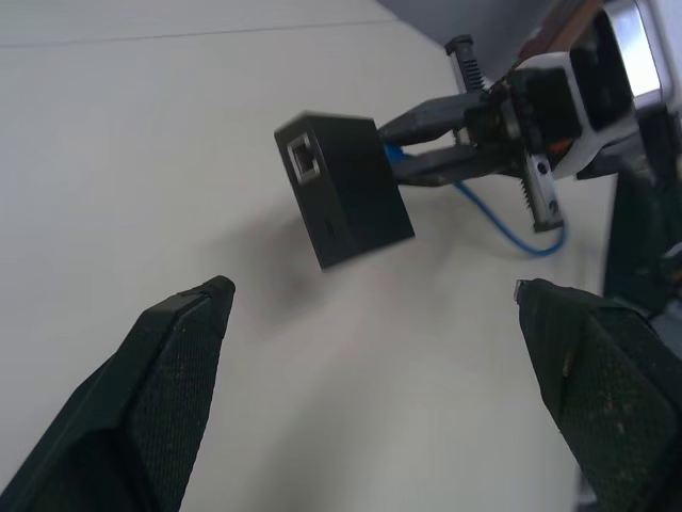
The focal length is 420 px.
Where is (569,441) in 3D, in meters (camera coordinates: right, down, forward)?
(0.043, 0.034, 0.077)

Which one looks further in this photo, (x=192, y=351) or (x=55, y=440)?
(x=192, y=351)

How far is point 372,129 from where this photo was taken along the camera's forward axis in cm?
17.6

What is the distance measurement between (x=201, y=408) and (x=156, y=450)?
0.059ft

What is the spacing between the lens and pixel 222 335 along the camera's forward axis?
0.305 feet

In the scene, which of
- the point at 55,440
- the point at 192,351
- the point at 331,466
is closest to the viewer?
the point at 55,440

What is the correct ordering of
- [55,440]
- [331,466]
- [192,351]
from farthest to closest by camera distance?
[331,466] > [192,351] > [55,440]

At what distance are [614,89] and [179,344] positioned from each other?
17.4cm

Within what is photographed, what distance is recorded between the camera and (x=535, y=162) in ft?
0.615

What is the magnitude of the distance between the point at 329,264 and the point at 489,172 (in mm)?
96

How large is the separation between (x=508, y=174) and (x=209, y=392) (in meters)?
0.175

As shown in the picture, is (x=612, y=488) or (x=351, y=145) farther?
(x=351, y=145)

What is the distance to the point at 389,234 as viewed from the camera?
6.36 inches

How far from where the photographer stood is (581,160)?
0.194m

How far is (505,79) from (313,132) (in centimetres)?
10.1

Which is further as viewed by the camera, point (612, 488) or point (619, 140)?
point (619, 140)

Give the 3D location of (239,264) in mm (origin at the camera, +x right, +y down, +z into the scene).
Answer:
(-48, 3, 200)

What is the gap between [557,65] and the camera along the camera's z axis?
0.570 feet

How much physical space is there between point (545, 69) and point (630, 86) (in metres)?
0.039

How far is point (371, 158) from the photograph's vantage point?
169 mm

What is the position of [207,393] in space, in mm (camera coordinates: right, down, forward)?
(-27, 27, 84)

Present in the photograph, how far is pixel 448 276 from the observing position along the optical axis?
0.267m

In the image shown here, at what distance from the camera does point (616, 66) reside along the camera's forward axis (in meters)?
0.150
